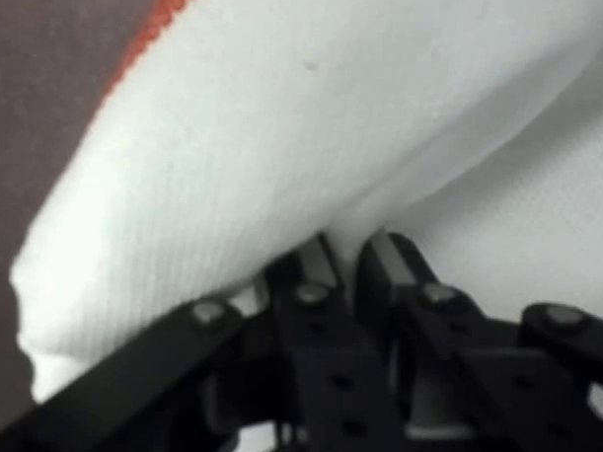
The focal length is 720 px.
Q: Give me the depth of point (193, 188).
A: Approximately 13.0 cm
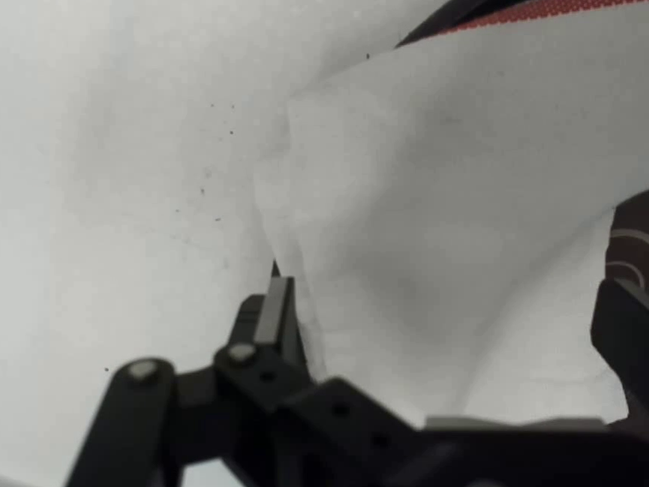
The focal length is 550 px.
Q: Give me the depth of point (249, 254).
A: Approximately 26.9 cm
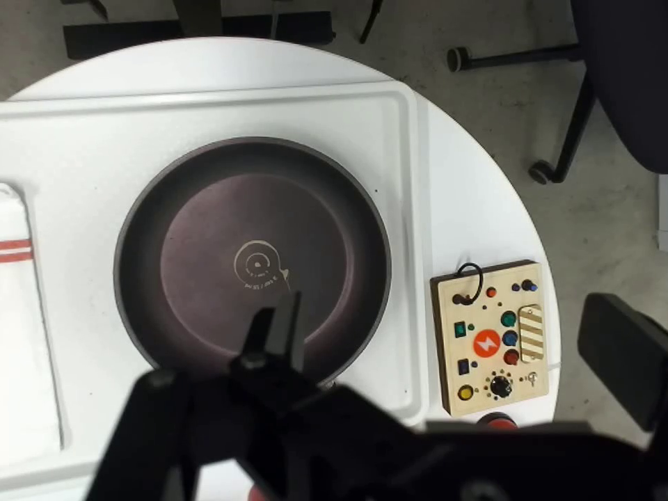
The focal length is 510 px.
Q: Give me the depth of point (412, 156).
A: Approximately 62.3 cm
